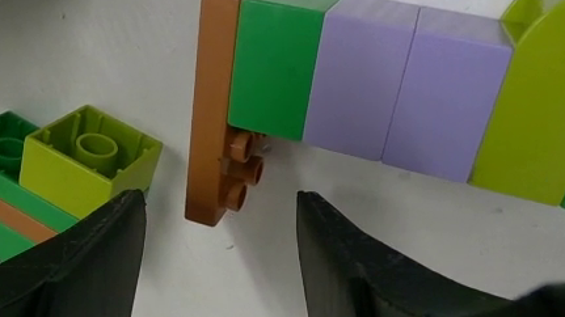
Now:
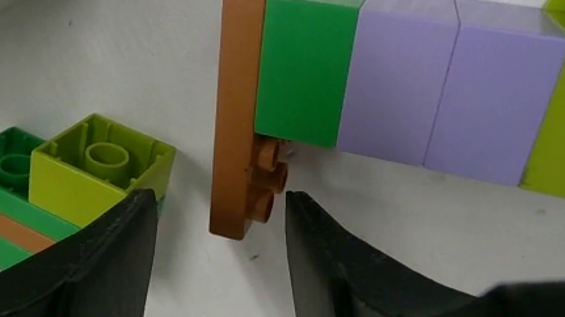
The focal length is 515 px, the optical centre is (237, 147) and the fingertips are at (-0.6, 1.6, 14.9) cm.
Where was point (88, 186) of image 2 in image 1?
[77, 174]
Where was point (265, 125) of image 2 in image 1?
[237, 118]
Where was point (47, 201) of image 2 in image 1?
[37, 185]
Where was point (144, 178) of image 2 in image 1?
[131, 170]
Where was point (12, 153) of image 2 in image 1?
[6, 137]
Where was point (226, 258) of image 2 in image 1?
[203, 247]
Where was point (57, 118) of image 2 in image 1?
[49, 106]
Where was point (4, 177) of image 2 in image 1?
out of view
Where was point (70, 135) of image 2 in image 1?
[62, 124]
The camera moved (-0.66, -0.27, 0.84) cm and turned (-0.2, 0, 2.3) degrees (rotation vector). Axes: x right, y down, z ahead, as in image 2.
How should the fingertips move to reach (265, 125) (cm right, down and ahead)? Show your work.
Same point in image 1: (237, 118)
Lens distortion: small
Corrected for the turn = (237, 118) rotated by (0.2, 0, -2.3) degrees = (236, 116)
Disparity in x = 236 - 265 = -29 px
Pixels from centre = 236 - 237 = -1 px
Depth = (focal length * move right - pixels from centre * move ahead) / disparity = (515 * (-0.66) - (-1) * 0.84) / (-29) = (-339.9 - (-0.84)) / (-29) = -339.06 / (-29) = 11.7 cm
Right of the camera = (x - centre x) * depth / focal length = (265 - 237) * 11.7 / 515 = 0.6 cm
Down from the camera = (y - centre y) * depth / focal length = (125 - 147) * 11.7 / 515 = -0.5 cm
Offset = (right, down, depth) - fingertips = (0.6, -0.5, 11.7) - (-0.6, 1.6, 14.9) = (1.2, -2.1, -3.2) cm
Would the fingertips close on that exact spot? no
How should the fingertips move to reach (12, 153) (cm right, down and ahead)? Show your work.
Same point in image 1: (6, 137)
Lens distortion: small
Corrected for the turn = (6, 137) rotated by (0.2, 0, -2.3) degrees = (6, 144)
Disparity in y = 144 - 153 = -9 px, too small to triangulate
Estimated depth ≈ 17.9 cm
Right of the camera = (x - centre x) * depth / focal length = (12 - 237) * 17.9 / 515 = -7.8 cm
Down from the camera = (y - centre y) * depth / focal length = (153 - 147) * 17.9 / 515 = 0.2 cm
Offset = (right, down, depth) - fingertips = (-7.8, 0.2, 17.9) - (-0.6, 1.6, 14.9) = (-7.2, -1.4, 3.0) cm
Would the fingertips close on that exact spot? no
